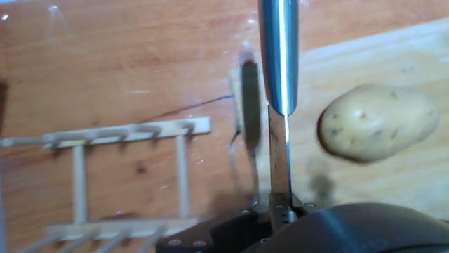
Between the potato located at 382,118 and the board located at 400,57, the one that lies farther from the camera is the board.
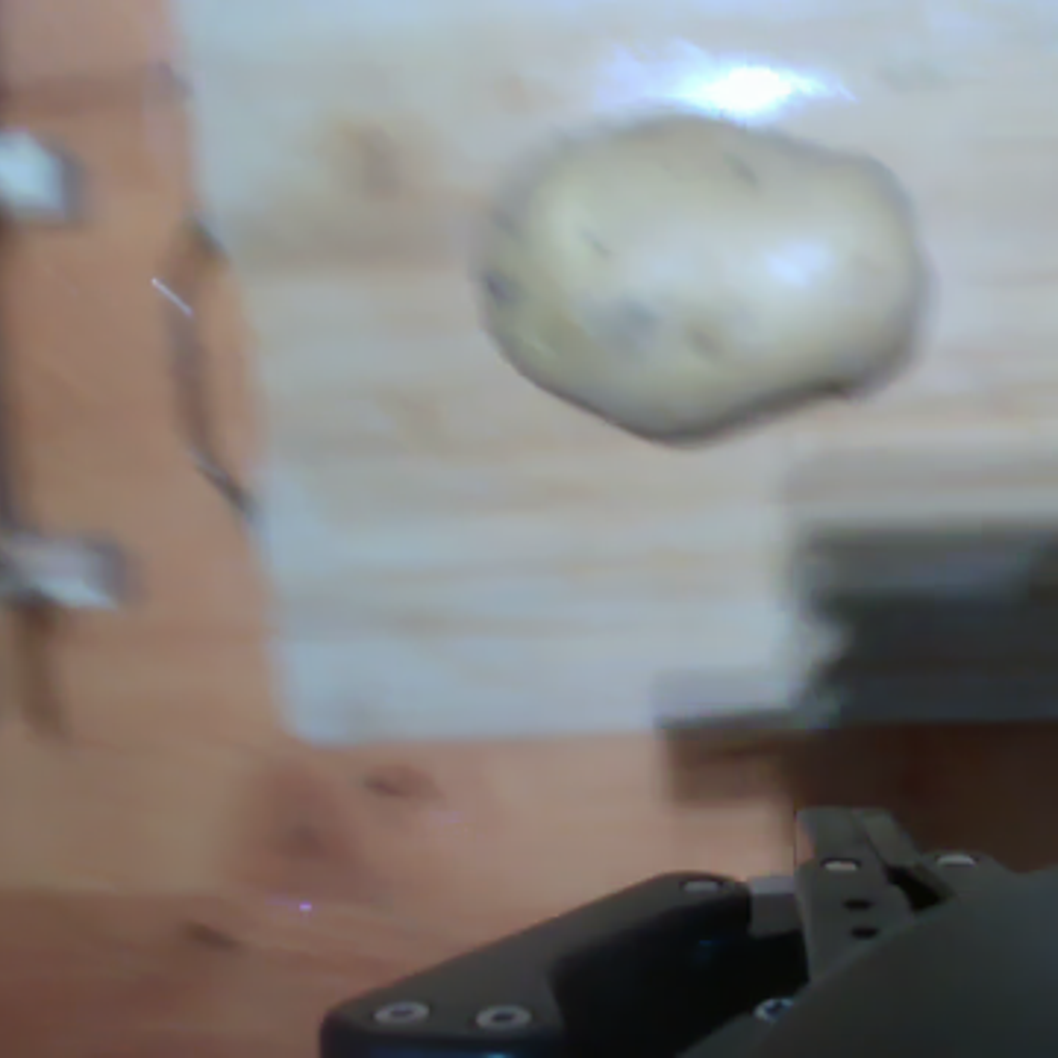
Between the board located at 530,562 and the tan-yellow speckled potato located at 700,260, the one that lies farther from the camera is the board.
